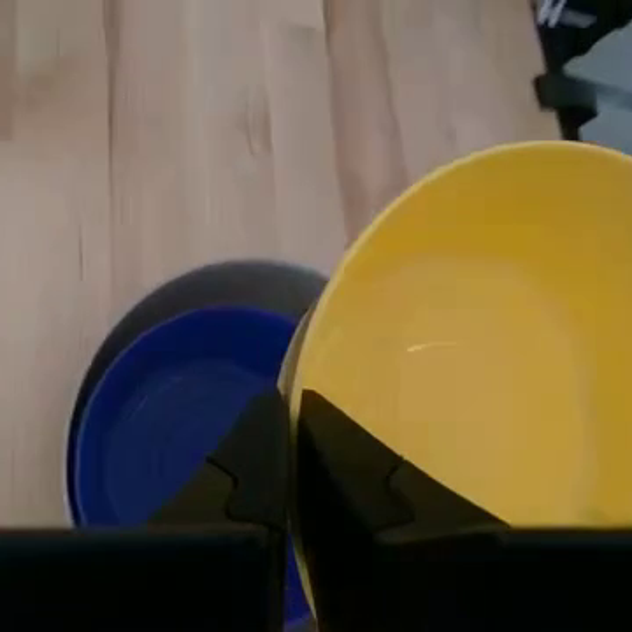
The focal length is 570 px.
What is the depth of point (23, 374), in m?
0.249
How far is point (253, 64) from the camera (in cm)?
34.0
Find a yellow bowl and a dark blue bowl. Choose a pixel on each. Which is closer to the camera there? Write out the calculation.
Yellow bowl: at (550, 343), depth ≈ 15.3 cm
Dark blue bowl: at (179, 385), depth ≈ 21.5 cm
Depths: 15.3 < 21.5
Closer: yellow bowl
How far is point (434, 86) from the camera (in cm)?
39.1
